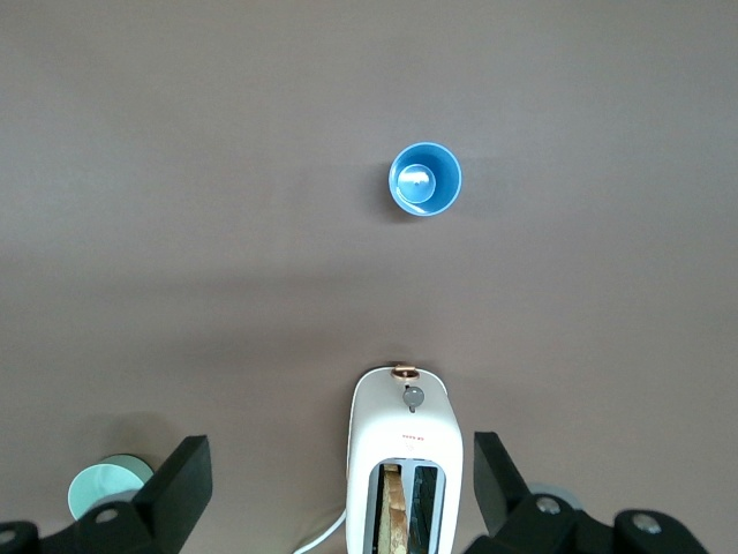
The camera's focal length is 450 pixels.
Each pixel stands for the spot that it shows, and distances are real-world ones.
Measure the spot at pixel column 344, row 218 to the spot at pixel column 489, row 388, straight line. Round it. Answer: 33 cm
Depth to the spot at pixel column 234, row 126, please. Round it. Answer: 60 cm
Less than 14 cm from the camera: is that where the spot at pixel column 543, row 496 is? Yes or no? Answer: yes
